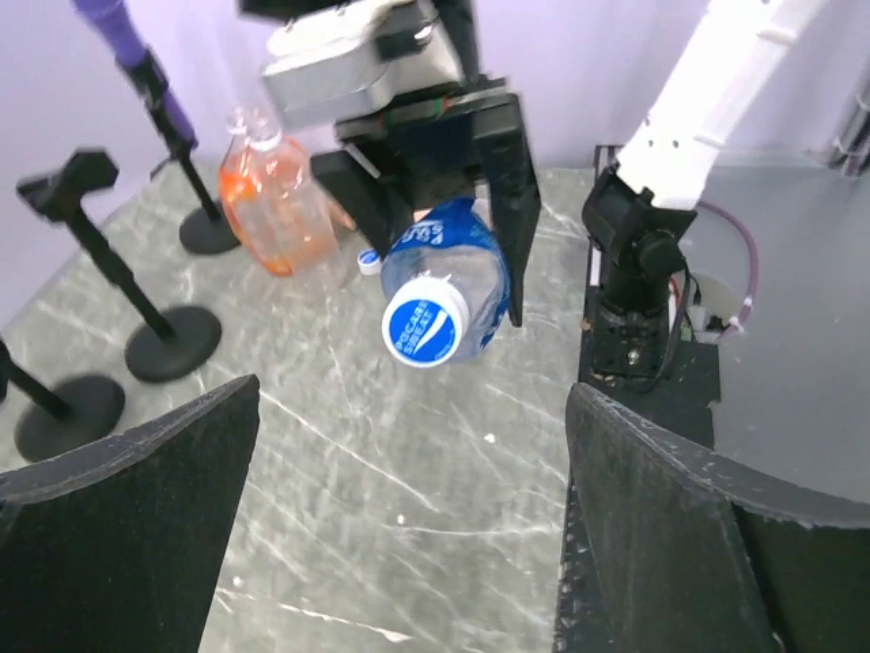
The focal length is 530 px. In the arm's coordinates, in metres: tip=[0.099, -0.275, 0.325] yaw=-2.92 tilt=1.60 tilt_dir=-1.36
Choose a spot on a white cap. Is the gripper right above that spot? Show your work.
White cap: at (424, 325)
Spot straight below the gripper: (491, 639)
Offset right in the image ~ -0.001 m
Offset up in the image ~ 0.042 m
Image right, in the arm's axes = (cos(yaw), sin(yaw)) = (cos(-2.92), sin(-2.92)) = (-0.976, -0.220)
Image up, in the arm's axes = (-sin(yaw), cos(yaw)) = (0.220, -0.976)
Move = offset right * image right + offset up * image up = -0.001 * (-0.976, -0.220) + 0.042 * (0.220, -0.976) = (0.010, -0.041) m
Goal = tip + move = (0.099, -0.275) + (0.010, -0.041) = (0.109, -0.316) m
Distance to move = sqrt(0.010**2 + (-0.041)**2) = 0.042 m
Lined up (within 0.02 m)? 0.042 >= 0.02, so no
